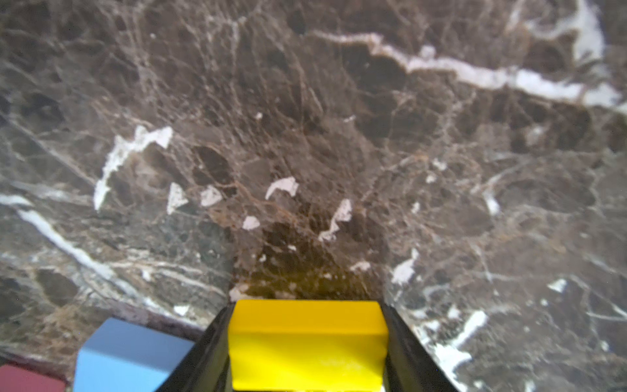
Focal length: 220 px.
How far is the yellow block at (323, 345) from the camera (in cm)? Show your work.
Real span ~ 5.8 cm
Edges: (228, 345), (387, 345)
Apparent span = 387 - 228 = 159 px
Distance from the camera = focal length * real span / apparent span = 220 * 5.8 / 159 = 8.0 cm
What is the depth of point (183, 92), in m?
0.072
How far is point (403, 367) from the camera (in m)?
0.071
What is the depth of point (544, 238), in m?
0.091
